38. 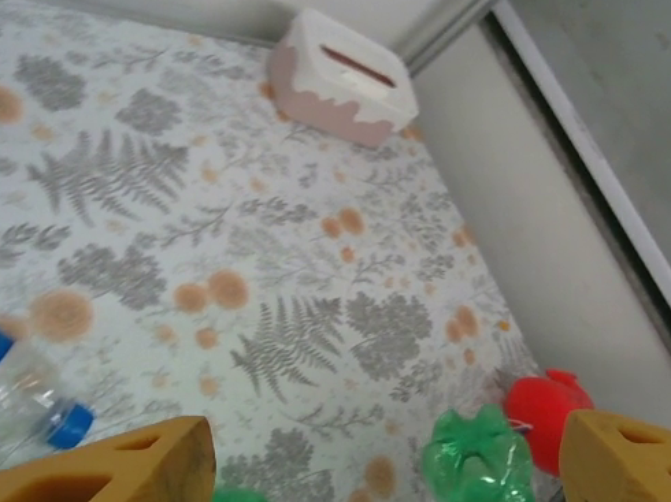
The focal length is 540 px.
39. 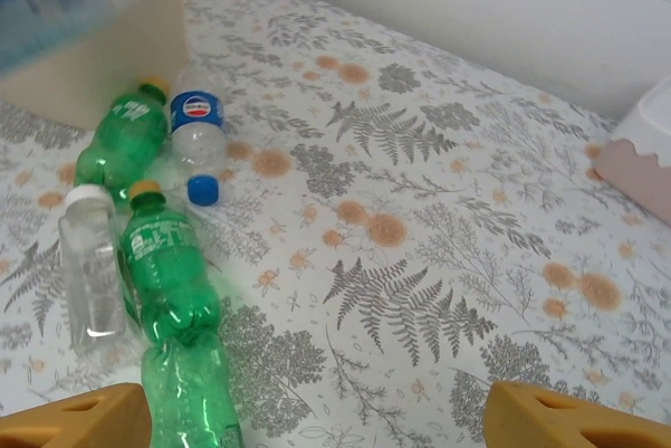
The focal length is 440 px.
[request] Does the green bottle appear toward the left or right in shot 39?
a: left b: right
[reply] a: left
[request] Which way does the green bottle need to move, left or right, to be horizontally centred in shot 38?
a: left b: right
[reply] a: left
